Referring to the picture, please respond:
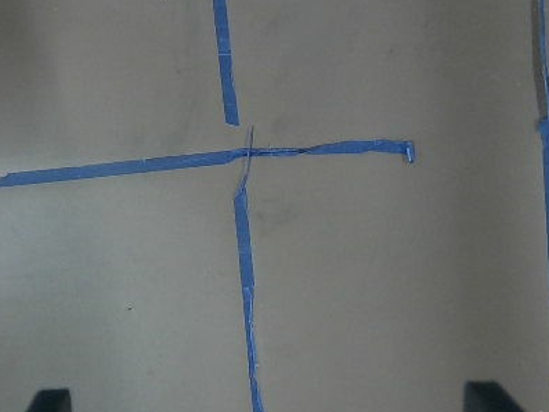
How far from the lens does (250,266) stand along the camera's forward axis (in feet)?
1.643

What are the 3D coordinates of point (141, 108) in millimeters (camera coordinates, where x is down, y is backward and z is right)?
(-74, -475, -100)

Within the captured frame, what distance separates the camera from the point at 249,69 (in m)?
0.479

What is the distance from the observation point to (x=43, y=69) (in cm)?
46.3

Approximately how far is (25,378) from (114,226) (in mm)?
140

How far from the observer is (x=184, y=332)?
50.3 cm

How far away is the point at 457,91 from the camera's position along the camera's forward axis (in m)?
0.497

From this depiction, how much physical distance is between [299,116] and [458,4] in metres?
0.145

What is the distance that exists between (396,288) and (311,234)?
0.079 meters

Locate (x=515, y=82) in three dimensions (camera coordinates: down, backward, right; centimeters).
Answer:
(-9.4, -50.0, 18.2)

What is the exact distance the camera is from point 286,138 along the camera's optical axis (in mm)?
489

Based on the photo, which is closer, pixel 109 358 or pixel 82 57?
pixel 82 57

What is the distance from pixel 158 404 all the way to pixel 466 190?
29.2cm

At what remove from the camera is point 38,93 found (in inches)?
18.32

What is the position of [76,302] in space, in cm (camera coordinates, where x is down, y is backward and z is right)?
(7.5, -49.1, -15.3)

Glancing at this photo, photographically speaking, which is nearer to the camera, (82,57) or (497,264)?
(82,57)

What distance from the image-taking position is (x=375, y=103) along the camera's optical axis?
19.38 inches

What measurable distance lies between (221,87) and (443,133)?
0.172 metres

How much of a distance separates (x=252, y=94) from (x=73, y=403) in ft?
0.915

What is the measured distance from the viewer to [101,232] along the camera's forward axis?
0.485 metres

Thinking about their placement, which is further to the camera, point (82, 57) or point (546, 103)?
point (546, 103)
